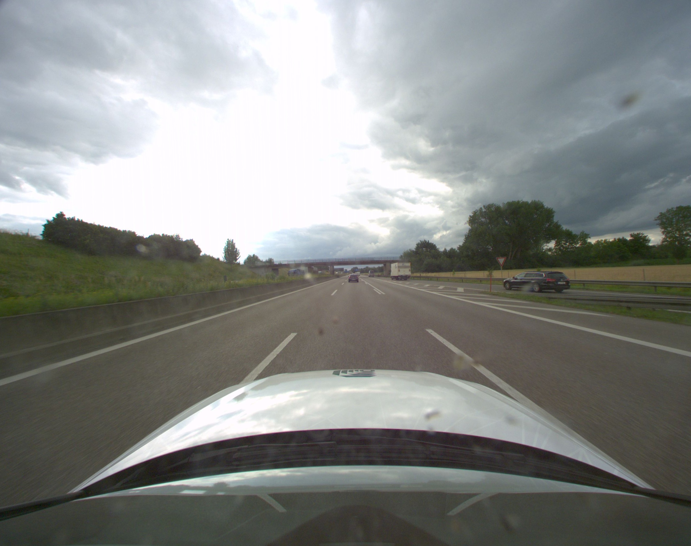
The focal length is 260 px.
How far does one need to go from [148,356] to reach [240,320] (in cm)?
372

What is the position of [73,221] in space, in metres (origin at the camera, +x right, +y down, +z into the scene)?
(-43.40, -7.82, 40.60)

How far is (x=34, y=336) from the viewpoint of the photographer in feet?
15.7

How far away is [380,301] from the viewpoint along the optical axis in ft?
45.1

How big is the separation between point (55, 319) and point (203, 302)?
499 cm

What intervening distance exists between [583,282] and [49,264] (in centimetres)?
5580

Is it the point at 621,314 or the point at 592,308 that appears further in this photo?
the point at 592,308

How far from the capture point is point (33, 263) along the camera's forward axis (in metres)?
30.4

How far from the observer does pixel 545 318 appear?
7967mm

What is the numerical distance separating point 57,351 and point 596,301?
1593 centimetres

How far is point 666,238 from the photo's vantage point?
76.9 metres

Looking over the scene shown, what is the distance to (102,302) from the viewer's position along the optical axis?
6.41m

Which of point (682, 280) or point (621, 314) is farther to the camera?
point (682, 280)

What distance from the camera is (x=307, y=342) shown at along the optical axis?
588cm

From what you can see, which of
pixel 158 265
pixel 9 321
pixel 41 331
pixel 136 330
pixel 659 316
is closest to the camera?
pixel 9 321

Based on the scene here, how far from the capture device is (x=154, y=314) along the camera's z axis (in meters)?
7.59

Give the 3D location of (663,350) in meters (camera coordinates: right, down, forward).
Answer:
(5.73, 1.42, 4.73)

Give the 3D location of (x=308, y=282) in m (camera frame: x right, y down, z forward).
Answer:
(-5.48, 1.48, 33.72)

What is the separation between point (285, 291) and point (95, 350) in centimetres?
1655

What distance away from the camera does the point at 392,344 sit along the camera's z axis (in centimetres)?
552

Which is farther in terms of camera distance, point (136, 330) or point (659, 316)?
point (659, 316)

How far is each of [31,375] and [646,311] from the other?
597 inches

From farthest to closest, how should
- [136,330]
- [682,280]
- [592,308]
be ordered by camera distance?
[682,280] → [592,308] → [136,330]
